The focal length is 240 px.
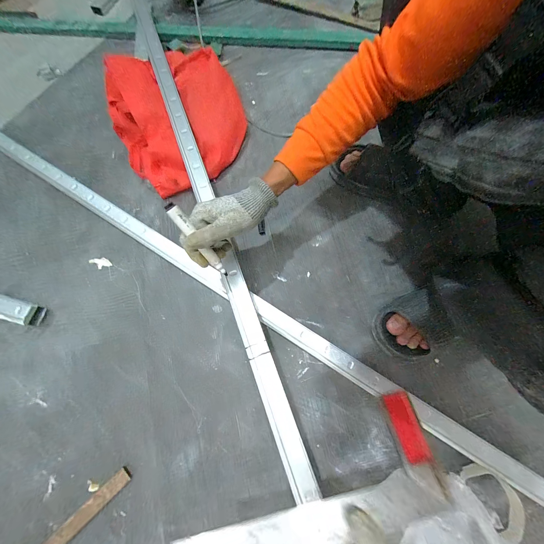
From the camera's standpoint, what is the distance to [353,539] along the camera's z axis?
0.793 feet

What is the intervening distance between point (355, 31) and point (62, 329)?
1.05 m

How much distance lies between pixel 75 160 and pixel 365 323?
793 mm

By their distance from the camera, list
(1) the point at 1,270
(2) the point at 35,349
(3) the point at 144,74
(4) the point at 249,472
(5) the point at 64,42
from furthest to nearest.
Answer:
(5) the point at 64,42
(3) the point at 144,74
(1) the point at 1,270
(2) the point at 35,349
(4) the point at 249,472

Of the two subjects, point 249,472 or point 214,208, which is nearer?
point 214,208

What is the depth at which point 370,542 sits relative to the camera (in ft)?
0.77

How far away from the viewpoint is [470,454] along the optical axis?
1.345ft

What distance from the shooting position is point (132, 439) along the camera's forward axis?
0.43m

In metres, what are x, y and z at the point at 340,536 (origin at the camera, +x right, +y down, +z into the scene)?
(0.070, 0.272, 0.244)

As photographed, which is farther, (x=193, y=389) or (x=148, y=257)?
(x=148, y=257)

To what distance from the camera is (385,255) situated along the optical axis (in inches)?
20.55

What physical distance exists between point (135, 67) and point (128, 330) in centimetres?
64.0

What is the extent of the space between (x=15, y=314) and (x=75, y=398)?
0.661 feet

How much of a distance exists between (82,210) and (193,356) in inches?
16.87

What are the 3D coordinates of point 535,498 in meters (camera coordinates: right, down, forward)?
(0.435, 0.374, 0.392)

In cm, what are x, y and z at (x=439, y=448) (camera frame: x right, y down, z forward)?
(29.3, 30.7, 41.3)

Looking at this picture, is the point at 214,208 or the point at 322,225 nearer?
the point at 214,208

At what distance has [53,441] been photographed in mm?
430

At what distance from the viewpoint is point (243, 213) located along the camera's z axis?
338 mm

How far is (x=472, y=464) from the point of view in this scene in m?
0.41

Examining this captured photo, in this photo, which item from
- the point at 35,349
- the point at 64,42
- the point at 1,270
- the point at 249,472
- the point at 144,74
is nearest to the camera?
the point at 249,472

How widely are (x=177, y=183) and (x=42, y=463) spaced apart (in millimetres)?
593

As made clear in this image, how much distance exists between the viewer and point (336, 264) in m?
0.53
